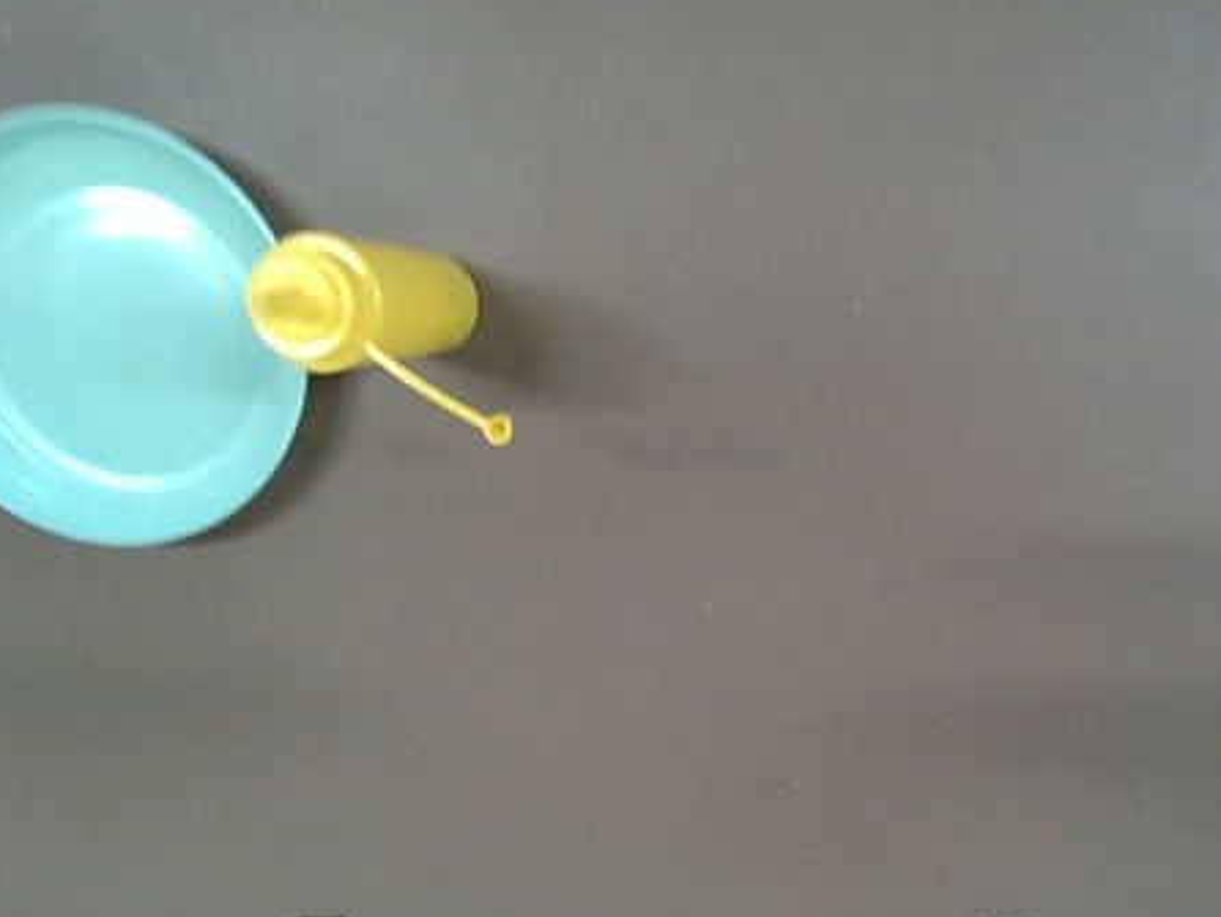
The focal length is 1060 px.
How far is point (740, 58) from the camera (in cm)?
47.9
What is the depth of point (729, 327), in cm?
50.7
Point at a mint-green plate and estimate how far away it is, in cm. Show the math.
Location: (91, 321)
Edge pixels: (38, 107), (137, 544)
Apparent span = sqrt((137 - 38)^2 + (544 - 107)^2) = 448 px
Actual span ≈ 20.2 cm
Distance from the camera = focal length * actual span / apparent span = 1060 * 20.2 / 448 = 47.8 cm
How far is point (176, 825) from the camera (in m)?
0.580
